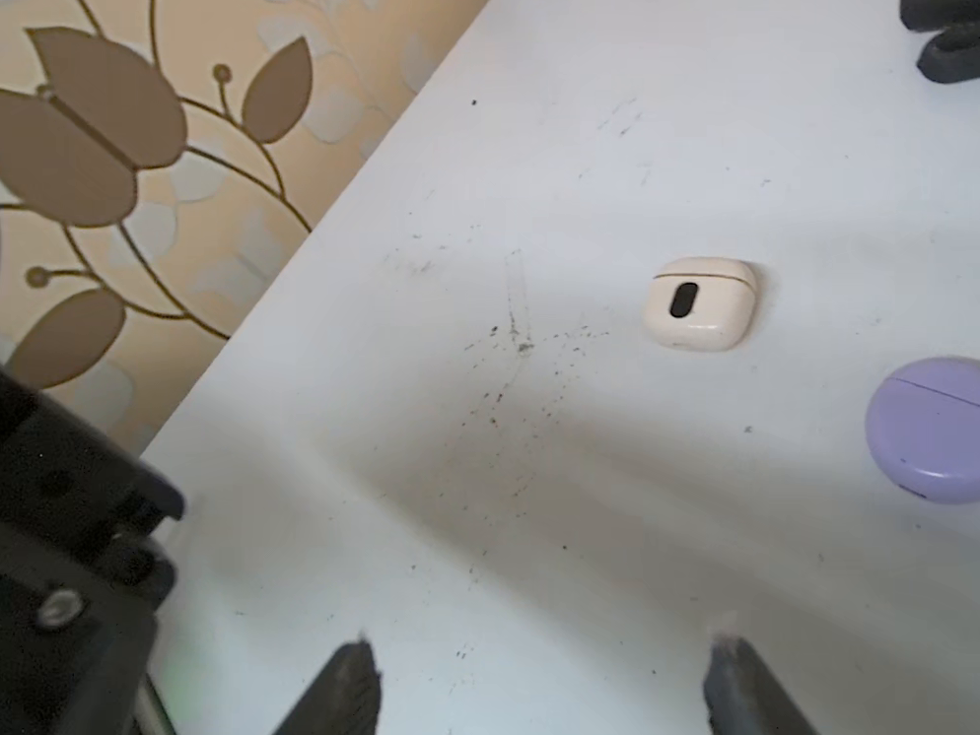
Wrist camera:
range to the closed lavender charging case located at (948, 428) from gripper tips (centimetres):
19.3
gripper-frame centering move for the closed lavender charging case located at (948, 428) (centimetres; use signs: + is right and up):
(14.2, -5.1)
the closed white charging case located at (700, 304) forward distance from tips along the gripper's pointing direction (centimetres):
21.3
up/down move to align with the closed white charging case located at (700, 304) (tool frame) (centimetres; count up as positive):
-5.4
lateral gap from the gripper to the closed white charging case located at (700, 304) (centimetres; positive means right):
7.8
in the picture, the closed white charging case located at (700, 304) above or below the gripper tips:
above
